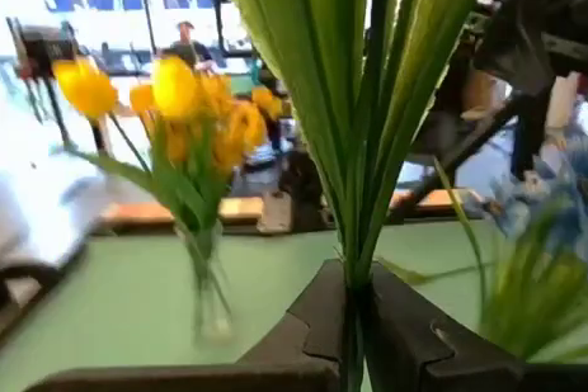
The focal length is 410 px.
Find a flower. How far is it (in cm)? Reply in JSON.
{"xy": [90, 93], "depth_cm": 29.5}
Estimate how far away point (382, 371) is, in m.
0.078
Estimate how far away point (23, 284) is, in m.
0.563
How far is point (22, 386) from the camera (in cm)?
42.2
